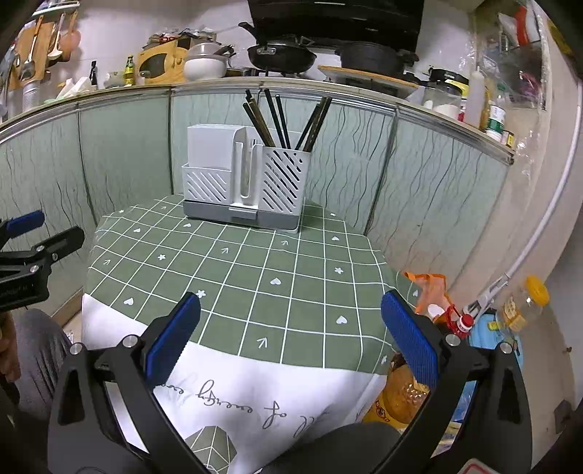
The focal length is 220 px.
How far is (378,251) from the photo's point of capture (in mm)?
417

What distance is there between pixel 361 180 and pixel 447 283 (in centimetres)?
54.6

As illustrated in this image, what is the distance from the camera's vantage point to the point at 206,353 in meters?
0.21

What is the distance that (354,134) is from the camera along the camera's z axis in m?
0.62

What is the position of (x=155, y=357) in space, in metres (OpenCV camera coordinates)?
(-0.049, 0.045, 0.062)

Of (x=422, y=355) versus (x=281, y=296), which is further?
(x=281, y=296)

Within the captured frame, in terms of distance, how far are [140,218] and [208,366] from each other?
1.163 ft

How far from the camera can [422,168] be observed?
0.57 meters

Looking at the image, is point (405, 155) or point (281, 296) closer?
point (281, 296)

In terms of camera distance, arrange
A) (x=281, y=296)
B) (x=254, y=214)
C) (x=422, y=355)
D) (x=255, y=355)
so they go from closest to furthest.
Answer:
(x=422, y=355), (x=255, y=355), (x=281, y=296), (x=254, y=214)

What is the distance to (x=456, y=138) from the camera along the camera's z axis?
19.15 inches

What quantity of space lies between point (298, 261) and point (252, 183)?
0.16 m

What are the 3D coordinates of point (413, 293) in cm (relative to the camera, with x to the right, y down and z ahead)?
(24.5, 11.9, 38.3)

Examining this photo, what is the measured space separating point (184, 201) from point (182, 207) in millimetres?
69

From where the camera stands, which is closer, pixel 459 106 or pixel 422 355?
pixel 422 355

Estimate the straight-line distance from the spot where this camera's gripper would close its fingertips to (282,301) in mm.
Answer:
174

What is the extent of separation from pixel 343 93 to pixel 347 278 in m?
0.54

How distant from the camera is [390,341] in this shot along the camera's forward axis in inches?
11.04

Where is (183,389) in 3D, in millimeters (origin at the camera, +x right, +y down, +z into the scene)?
(-108, 160, 169)

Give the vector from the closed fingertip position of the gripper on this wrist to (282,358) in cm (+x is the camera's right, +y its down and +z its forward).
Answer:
(-0.9, 10.5, 9.5)

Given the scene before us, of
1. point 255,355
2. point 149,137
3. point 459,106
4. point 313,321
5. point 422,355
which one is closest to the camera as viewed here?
point 422,355

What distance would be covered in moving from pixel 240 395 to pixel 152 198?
973mm

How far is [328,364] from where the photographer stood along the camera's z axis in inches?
8.73

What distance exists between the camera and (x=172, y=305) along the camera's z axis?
259 millimetres

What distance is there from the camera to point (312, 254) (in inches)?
15.38

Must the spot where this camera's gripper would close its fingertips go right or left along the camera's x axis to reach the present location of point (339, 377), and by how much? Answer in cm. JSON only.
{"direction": "right", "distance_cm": 5.6}

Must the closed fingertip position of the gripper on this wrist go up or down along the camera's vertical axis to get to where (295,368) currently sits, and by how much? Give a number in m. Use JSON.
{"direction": "down", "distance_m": 0.112}
